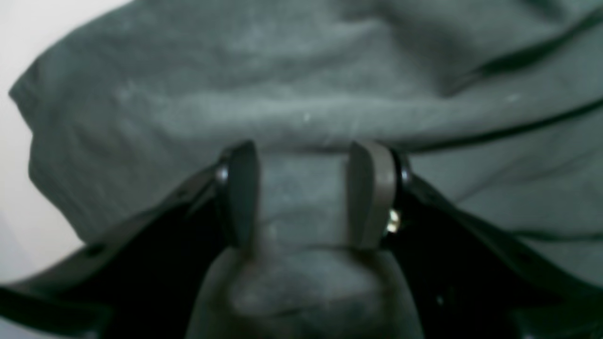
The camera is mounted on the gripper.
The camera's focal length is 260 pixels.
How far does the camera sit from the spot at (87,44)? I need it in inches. 5.5 inches
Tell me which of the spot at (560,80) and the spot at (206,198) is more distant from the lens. the spot at (560,80)
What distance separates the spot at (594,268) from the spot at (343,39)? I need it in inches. 6.6 inches
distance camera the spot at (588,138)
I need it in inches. 4.9 inches
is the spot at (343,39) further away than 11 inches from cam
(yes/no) no
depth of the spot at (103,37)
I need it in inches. 5.5 inches
